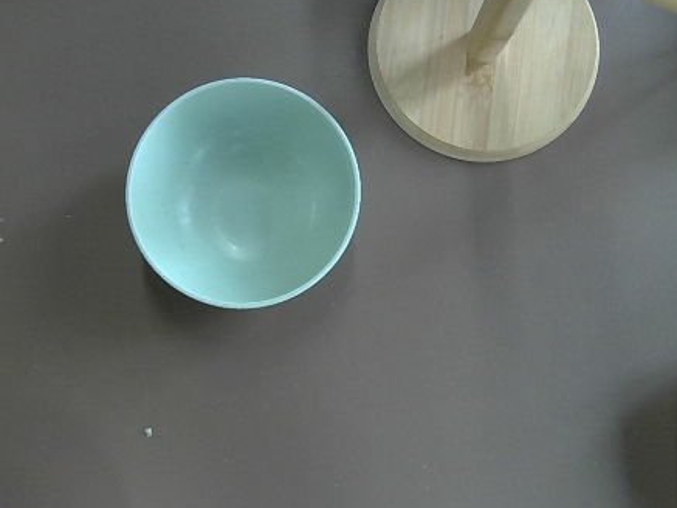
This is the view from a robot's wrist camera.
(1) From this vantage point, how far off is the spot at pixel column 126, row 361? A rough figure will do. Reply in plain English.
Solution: Measured from the camera, the spot at pixel column 126, row 361 is 45 cm away.
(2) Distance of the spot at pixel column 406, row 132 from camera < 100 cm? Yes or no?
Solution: yes
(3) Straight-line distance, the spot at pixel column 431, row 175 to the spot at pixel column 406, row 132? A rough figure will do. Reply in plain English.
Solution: The segment joining the spot at pixel column 431, row 175 and the spot at pixel column 406, row 132 has a length of 3 cm.
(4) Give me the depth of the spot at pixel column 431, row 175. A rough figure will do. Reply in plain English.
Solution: The scene depth at the spot at pixel column 431, row 175 is 47 cm.
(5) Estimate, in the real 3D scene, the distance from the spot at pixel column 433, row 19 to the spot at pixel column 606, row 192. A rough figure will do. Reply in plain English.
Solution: As the crow flies, the spot at pixel column 433, row 19 to the spot at pixel column 606, row 192 is 16 cm.
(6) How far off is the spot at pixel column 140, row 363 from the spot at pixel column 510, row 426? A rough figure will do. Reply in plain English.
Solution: The real-world distance between the spot at pixel column 510, row 426 and the spot at pixel column 140, row 363 is approximately 24 cm.
